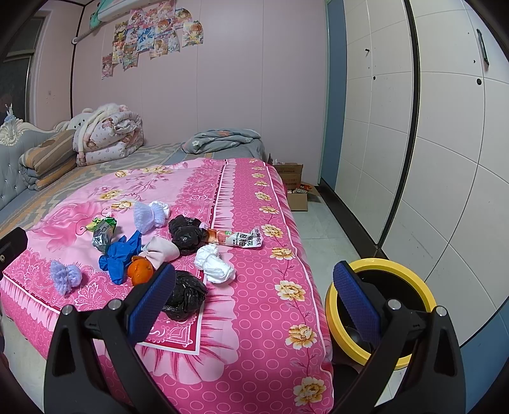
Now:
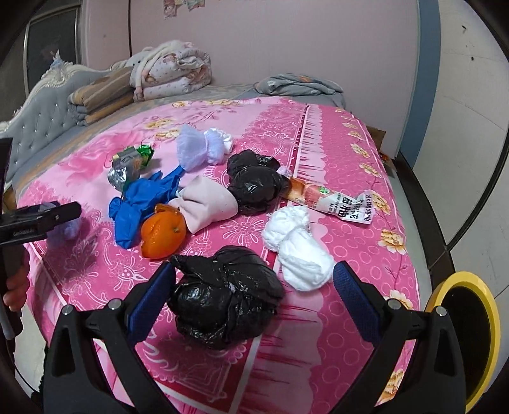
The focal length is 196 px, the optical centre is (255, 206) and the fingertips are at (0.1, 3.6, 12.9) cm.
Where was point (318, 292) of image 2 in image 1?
[229, 286]
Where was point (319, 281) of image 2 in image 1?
[223, 276]
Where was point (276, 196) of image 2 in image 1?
[200, 241]
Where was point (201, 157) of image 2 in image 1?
[151, 224]
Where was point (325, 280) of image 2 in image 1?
[227, 276]
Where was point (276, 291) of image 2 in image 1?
[203, 288]
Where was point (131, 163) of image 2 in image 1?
[107, 232]
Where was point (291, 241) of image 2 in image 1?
[207, 262]
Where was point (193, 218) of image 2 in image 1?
[155, 261]
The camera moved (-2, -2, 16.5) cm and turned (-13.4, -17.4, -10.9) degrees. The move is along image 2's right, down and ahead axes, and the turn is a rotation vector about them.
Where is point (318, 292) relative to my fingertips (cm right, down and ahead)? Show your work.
Match in image 1: (229, 286)
Lens distortion: noticeable, but triangulation still works here
Without the rotation = (229, 286) rotated by (13.4, 17.4, 10.9) degrees = (279, 236)
Disparity in y = 236 − 292 = -56 px
Pixels from centre = 236 − 206 = 30 px
Depth = (focal length × move down − pixels from centre × move ahead) ÷ disparity = (196 × (-2) − 30 × 16.5) ÷ (-56) = (-392 − 495) ÷ (-56) = -887 ÷ (-56) = 15.8 cm
Right of the camera ≈ 5.6 cm
Down from the camera ≈ 7.7 cm
From the fingertips = (right, down, depth) − fingertips = (5.6, 7.7, 15.8) − (0.1, 3.6, 12.9) = (5.5, 4.1, 2.9) cm
Between the fingers? no
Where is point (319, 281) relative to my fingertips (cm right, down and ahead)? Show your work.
Match in image 1: (223, 276)
Lens distortion: small
Without the rotation = (223, 276) rotated by (13.4, 17.4, 10.9) degrees = (275, 226)
Disparity in y = 226 − 281 = -55 px
Pixels from centre = 226 − 206 = 20 px
Depth = (focal length × move down − pixels from centre × move ahead) ÷ disparity = (196 × (-2) − 20 × 16.5) ÷ (-55) = (-392 − 330) ÷ (-55) = -722 ÷ (-55) = 13.1 cm
Right of the camera ≈ 4.7 cm
Down from the camera ≈ 5.5 cm
From the fingertips = (right, down, depth) − fingertips = (4.7, 5.5, 13.1) − (0.1, 3.6, 12.9) = (4.6, 1.9, 0.2) cm
Between the fingers? maybe
